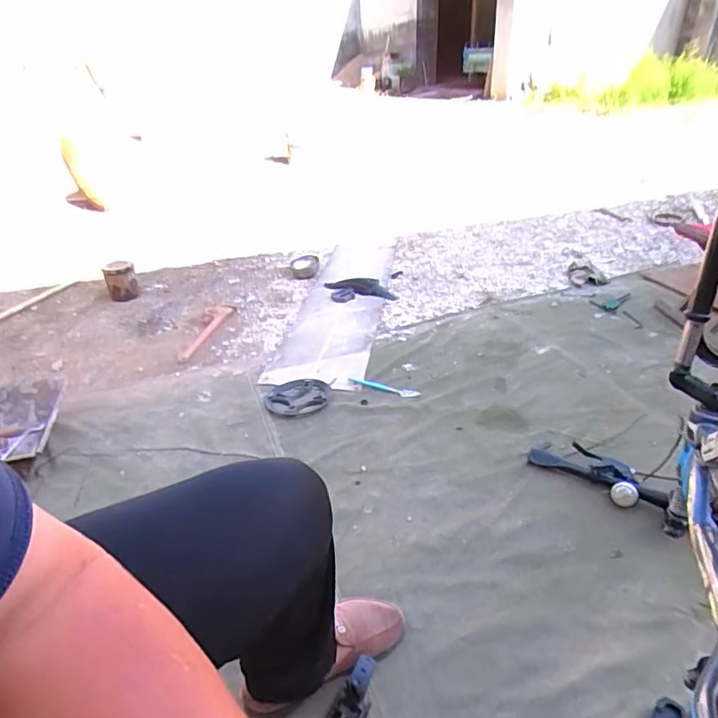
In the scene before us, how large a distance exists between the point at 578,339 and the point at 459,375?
380 mm

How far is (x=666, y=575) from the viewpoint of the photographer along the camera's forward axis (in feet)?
2.807

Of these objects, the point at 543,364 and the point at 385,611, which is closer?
the point at 385,611

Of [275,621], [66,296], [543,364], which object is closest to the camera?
[275,621]

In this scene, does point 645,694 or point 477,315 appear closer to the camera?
point 645,694

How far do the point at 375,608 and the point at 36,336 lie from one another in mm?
1657

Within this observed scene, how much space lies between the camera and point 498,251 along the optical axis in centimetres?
209.8

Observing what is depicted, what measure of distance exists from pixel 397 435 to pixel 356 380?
239mm

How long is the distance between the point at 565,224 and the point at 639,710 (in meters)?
1.922

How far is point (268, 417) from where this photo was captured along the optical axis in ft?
4.267

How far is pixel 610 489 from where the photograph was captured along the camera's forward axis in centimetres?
101.2

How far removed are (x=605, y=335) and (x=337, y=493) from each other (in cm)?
94.9

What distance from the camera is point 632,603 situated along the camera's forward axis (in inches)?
32.55

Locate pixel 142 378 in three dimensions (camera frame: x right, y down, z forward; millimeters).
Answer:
(-659, 58, 1555)

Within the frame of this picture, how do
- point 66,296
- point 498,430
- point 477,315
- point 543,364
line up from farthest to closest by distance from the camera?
point 66,296, point 477,315, point 543,364, point 498,430

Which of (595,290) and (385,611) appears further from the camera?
(595,290)

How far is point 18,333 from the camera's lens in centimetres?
185.8

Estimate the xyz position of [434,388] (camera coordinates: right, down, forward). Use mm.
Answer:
(201, 79, 1348)

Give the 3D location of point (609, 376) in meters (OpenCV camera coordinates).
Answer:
(0.657, 0.046, 1.340)

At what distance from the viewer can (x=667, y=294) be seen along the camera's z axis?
5.485 feet

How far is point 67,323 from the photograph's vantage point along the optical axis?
6.195 feet

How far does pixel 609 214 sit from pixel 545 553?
6.145ft

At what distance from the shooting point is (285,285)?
2031 millimetres
